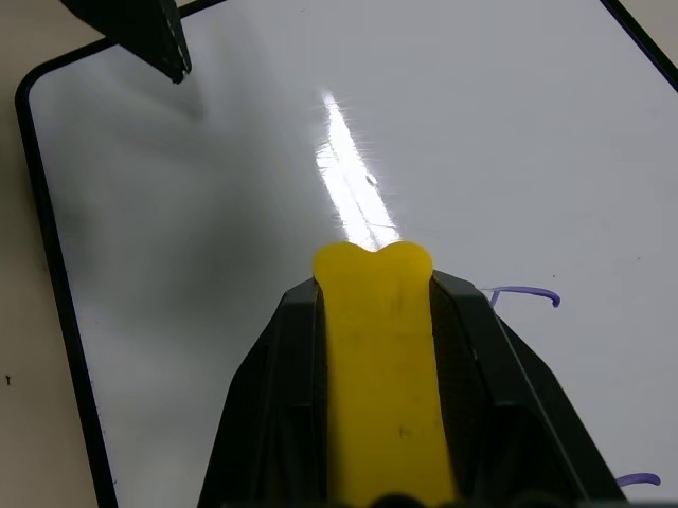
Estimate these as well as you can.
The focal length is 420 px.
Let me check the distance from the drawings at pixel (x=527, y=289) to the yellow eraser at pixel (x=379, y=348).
6.8cm

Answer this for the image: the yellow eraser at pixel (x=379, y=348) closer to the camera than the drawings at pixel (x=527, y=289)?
Yes

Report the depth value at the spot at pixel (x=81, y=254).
13.9cm

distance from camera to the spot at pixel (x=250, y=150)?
14.7cm

